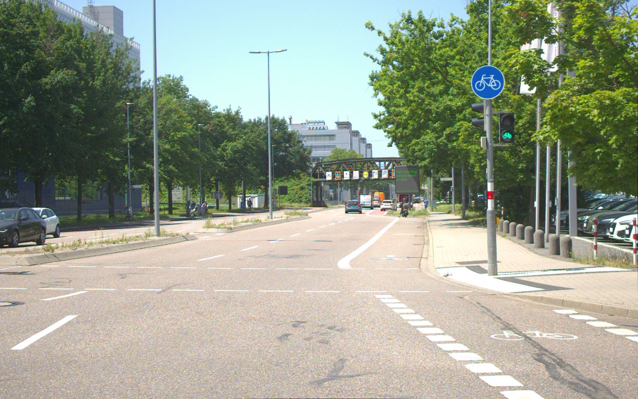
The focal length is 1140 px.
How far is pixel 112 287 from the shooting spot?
18.2 meters

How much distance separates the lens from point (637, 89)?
69.8 ft

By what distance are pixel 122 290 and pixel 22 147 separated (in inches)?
2311

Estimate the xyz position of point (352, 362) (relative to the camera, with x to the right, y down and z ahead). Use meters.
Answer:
(0.32, 1.48, 10.19)

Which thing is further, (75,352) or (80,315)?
(80,315)

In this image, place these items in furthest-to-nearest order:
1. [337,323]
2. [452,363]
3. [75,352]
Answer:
[337,323] > [75,352] > [452,363]

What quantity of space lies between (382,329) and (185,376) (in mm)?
3731

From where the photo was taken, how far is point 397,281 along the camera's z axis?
20.0m

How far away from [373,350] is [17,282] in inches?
398

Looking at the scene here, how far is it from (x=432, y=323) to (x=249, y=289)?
5238mm

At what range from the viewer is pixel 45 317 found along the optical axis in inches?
547

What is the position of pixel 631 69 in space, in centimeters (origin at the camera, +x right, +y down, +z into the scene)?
(588, -232, 2124)

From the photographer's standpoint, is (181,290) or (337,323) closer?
(337,323)

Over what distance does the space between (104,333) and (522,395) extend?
5.43m

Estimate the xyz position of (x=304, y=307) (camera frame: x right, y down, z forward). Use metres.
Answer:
(-0.17, 1.48, 15.12)

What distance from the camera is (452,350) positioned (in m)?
11.0

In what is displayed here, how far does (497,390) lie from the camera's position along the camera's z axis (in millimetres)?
8681

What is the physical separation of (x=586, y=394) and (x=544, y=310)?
6350 millimetres

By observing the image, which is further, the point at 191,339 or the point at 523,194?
the point at 523,194

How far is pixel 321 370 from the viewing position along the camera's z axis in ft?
31.8

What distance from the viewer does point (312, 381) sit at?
9.29 metres

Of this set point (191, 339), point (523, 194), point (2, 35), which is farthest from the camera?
point (2, 35)

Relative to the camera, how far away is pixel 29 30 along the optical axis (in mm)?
74443
